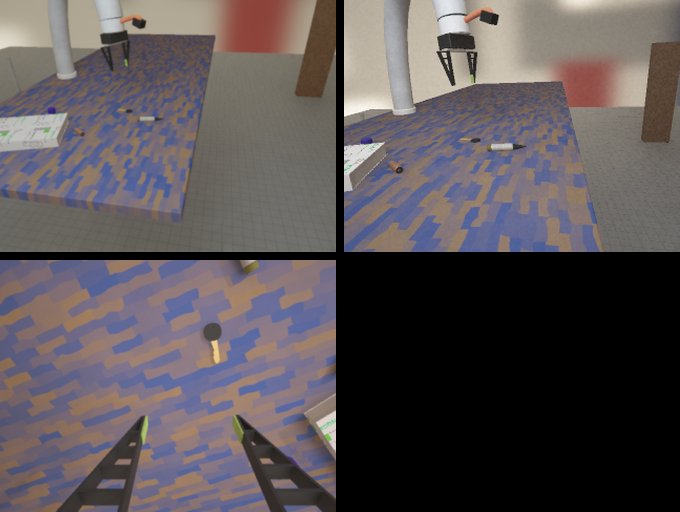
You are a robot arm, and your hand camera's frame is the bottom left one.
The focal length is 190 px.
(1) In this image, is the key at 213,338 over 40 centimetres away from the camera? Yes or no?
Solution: no
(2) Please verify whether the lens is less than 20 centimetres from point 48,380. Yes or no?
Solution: no
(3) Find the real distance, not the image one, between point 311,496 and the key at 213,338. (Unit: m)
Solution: 0.208
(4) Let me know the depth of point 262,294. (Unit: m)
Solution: 0.245
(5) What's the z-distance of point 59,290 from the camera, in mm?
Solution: 250
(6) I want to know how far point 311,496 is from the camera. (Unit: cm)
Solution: 9.4
